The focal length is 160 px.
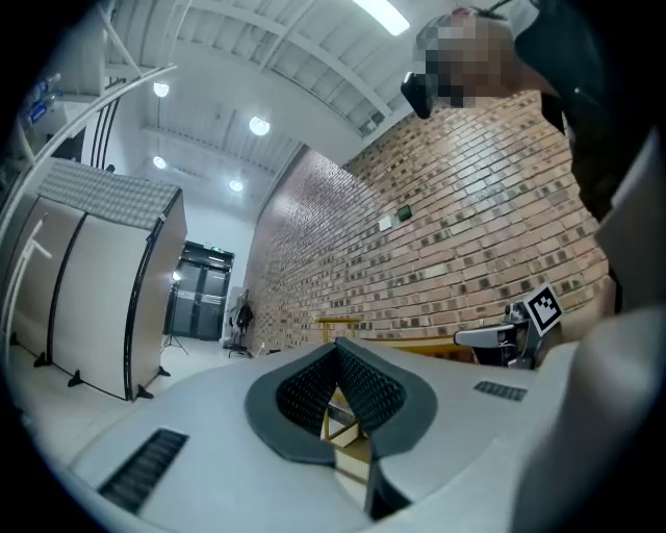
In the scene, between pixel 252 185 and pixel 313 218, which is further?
pixel 252 185

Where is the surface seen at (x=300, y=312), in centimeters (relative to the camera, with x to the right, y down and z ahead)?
(-37.5, 53.8, 166.3)

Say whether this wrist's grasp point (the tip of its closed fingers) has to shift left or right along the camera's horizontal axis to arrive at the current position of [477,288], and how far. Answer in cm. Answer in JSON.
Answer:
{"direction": "right", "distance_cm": 63.4}

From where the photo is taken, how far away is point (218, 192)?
530.9 cm

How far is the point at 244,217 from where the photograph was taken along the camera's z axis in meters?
5.91

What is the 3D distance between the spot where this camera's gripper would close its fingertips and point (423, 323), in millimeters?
797

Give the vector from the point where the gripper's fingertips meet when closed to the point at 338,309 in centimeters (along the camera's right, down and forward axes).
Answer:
(2.6, 31.1, 110.9)

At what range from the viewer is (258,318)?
283.3 cm

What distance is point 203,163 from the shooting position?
13.587ft

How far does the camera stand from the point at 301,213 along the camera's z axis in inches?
92.44

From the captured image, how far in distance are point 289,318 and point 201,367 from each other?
162.2 centimetres

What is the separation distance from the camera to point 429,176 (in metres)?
0.86

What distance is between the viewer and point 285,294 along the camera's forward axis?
2.07 meters

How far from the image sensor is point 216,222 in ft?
16.83

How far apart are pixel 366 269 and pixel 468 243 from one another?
655mm

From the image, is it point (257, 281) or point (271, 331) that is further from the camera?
point (257, 281)

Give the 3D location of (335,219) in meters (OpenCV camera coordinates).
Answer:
(0.012, -0.458, 1.572)

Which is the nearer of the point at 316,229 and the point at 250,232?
the point at 316,229

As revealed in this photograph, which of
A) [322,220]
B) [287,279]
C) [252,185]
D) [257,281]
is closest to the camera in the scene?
[322,220]

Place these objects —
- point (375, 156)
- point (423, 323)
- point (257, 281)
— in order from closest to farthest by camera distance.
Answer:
1. point (423, 323)
2. point (375, 156)
3. point (257, 281)

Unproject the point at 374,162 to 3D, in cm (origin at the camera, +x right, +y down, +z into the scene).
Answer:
(37.3, -95.4, 131.4)

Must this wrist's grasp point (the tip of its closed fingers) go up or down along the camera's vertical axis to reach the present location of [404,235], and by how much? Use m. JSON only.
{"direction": "up", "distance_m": 0.230}

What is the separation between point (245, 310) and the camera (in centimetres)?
303.0

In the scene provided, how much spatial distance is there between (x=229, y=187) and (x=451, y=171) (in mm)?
7405

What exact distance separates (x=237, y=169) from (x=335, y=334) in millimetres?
6405

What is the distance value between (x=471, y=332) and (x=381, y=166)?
4.686ft

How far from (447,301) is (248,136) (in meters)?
6.10
